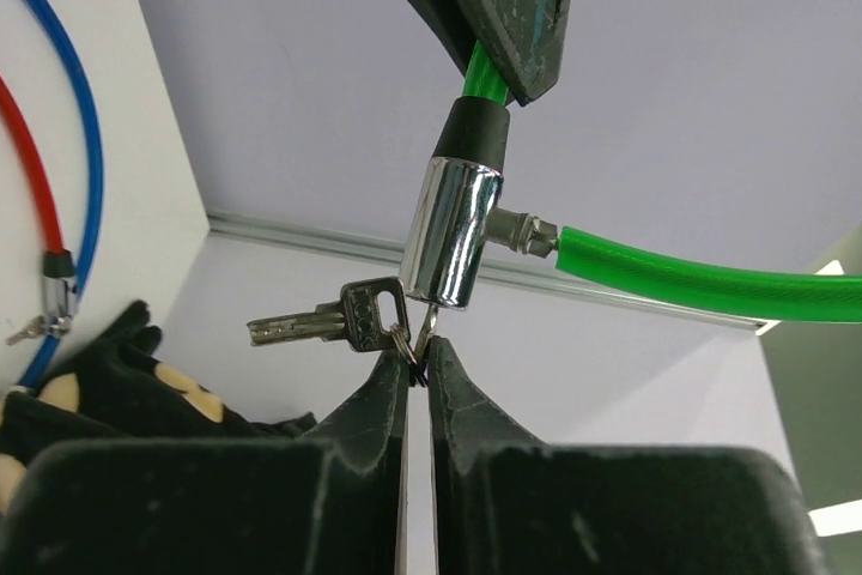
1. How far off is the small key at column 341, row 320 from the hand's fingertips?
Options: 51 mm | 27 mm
27 mm
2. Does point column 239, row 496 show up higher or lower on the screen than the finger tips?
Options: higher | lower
lower
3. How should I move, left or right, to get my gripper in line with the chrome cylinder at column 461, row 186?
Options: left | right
right
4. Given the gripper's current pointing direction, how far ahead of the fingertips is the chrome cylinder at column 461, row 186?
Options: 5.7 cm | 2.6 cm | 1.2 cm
2.6 cm
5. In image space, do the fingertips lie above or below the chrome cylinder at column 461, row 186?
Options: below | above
below
